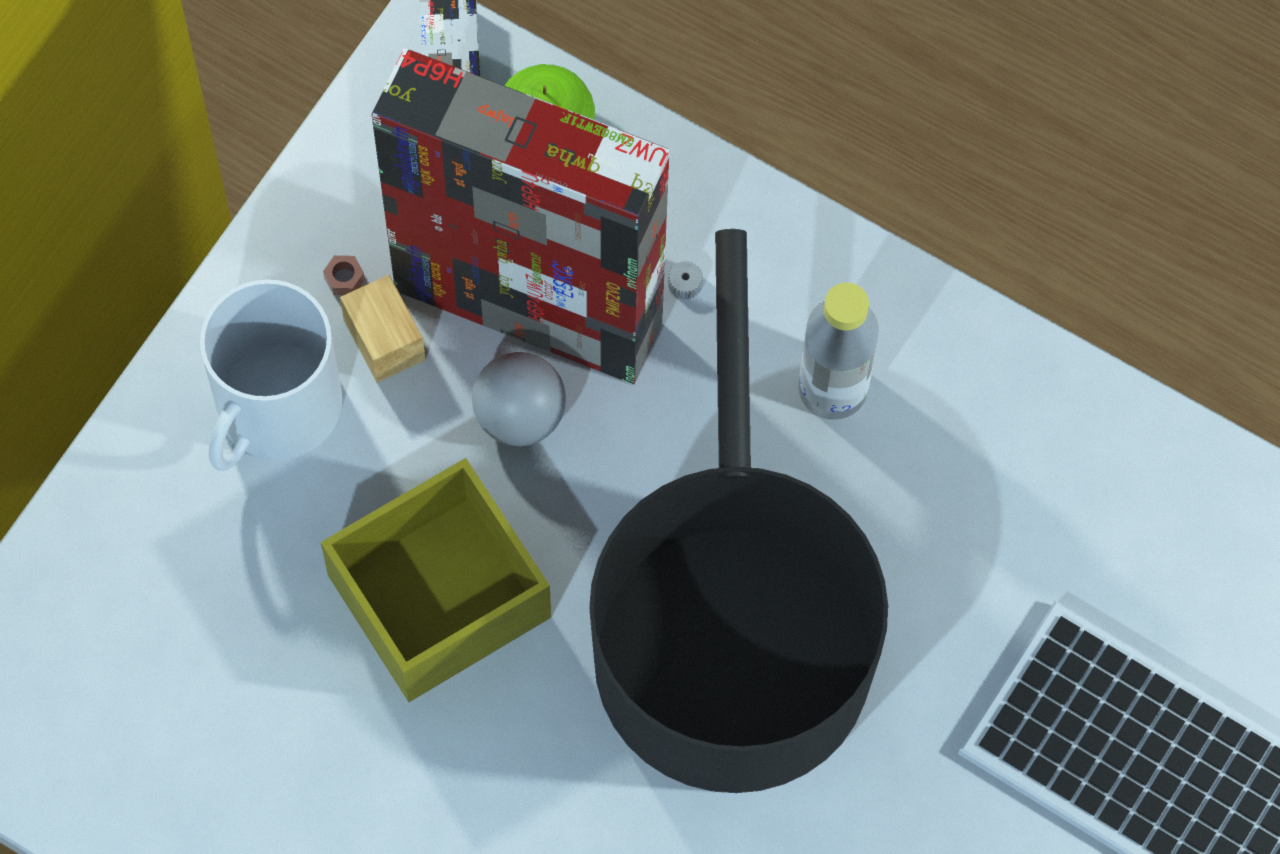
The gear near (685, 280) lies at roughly two hundred fifty-nine centimetres from the camera.
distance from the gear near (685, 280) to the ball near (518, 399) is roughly seventeen centimetres
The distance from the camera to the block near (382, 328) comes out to two hundred fifty-four centimetres.
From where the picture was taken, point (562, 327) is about two hundred fifty-three centimetres away.
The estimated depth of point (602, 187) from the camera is two hundred thirty-one centimetres.
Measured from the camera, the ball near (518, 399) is two hundred fifty centimetres away.
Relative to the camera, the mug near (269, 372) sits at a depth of two hundred fifty-seven centimetres.
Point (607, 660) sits two hundred fifty centimetres from the camera.
